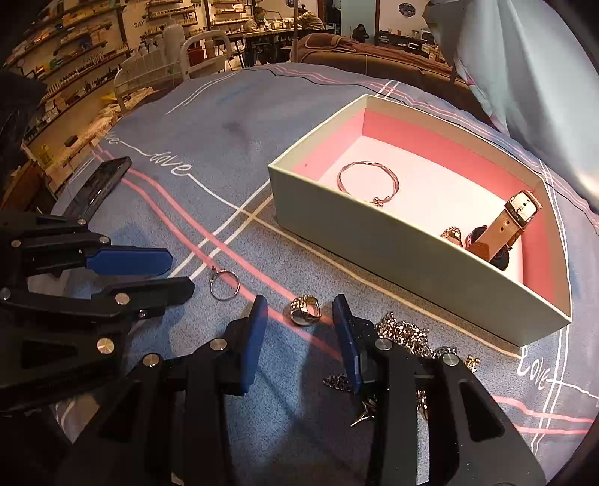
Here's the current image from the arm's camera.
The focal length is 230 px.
In this picture, how far from the camera is the spot at (226, 260) in cm? Round it. Just the number.
=> 14
In terms of distance from the camera, does the spot at (274, 94) exceed the spot at (172, 348)? Return a boolean.
=> true
Camera distance of the spot at (362, 248) in cm? Round it. Just the number.
=> 12
Measure the straight-line distance from the spot at (421, 322) to the spot at (226, 260). Use cm. Round it. Just the number.
=> 12
